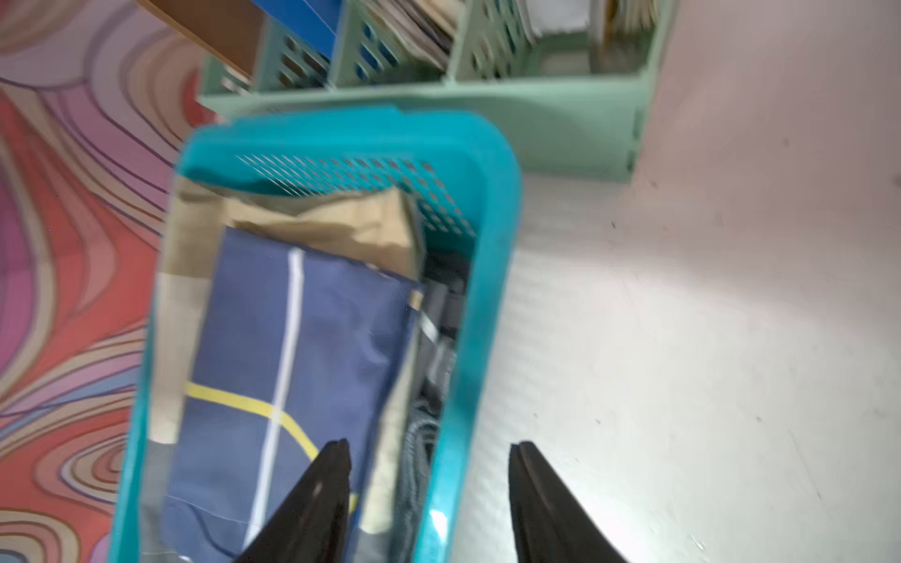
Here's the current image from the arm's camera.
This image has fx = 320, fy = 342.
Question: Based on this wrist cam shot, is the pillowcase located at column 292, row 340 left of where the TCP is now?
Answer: yes

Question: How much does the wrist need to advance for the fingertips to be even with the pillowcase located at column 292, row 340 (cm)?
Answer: I'd say 10.3 cm.

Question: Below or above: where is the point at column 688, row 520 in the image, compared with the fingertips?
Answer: In the image, the point at column 688, row 520 is below the fingertips.

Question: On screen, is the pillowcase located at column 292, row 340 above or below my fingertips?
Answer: In the shot, the pillowcase located at column 292, row 340 is above the fingertips.

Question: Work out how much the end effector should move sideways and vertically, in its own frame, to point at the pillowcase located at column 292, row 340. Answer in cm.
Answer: You'd move 9.5 cm left and 3.5 cm down.

